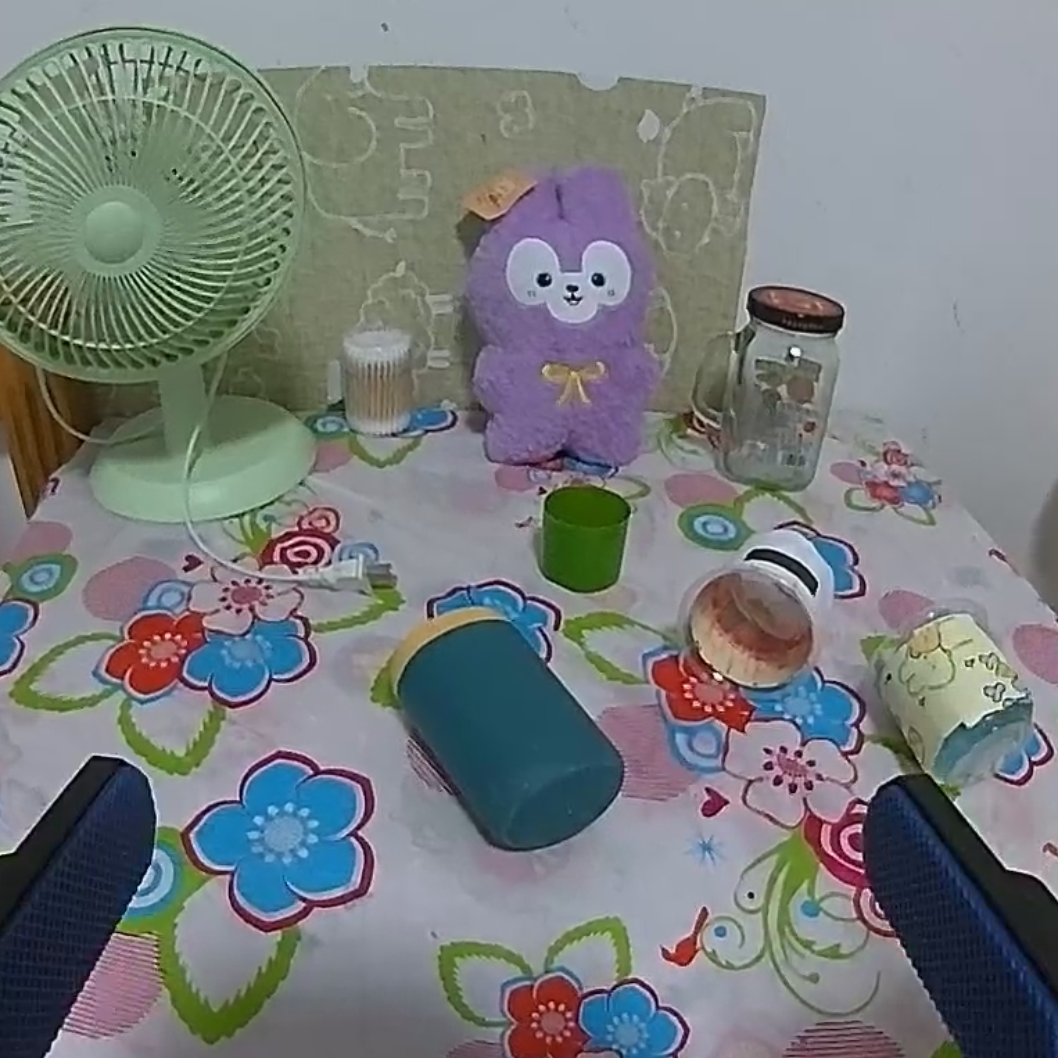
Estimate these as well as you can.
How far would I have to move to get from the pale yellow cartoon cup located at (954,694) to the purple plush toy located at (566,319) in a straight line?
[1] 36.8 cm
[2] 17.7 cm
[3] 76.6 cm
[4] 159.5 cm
1
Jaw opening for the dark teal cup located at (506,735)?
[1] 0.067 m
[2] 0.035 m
1
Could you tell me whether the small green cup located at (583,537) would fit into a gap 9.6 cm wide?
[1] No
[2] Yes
2
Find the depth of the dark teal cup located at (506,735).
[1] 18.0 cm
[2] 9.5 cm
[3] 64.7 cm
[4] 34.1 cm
4
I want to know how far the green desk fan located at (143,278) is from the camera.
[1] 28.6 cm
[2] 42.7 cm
2
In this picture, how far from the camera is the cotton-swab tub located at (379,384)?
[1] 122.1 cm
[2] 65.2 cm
2
